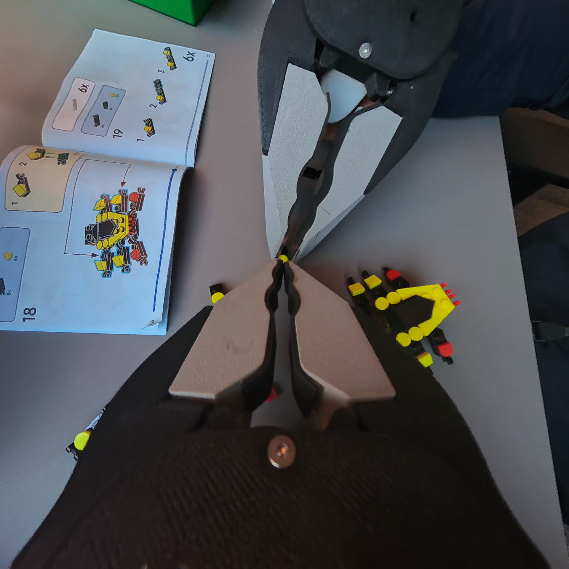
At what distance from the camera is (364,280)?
164 mm

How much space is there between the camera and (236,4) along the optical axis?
0.250 metres

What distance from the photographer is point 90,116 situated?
7.00 inches

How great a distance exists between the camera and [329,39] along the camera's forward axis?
0.106 m

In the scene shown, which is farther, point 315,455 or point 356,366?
point 356,366

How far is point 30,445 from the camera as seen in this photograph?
120mm

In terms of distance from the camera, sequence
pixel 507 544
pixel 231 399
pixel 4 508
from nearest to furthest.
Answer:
pixel 507 544 < pixel 231 399 < pixel 4 508

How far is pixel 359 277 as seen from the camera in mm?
178

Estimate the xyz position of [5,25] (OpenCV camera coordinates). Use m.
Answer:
(-0.230, -0.213, 0.196)

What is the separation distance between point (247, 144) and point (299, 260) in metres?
0.110

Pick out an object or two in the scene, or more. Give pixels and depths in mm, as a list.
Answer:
- open instruction booklet (123, 154): 176 mm

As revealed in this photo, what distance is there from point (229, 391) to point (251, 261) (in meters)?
0.113

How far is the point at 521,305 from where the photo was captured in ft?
0.630

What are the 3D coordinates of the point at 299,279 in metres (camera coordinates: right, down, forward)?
(0.007, -0.002, 0.113)

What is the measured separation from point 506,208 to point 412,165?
96mm

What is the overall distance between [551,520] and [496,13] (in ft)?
1.173

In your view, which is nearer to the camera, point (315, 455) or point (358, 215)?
point (315, 455)

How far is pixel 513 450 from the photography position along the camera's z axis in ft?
0.513
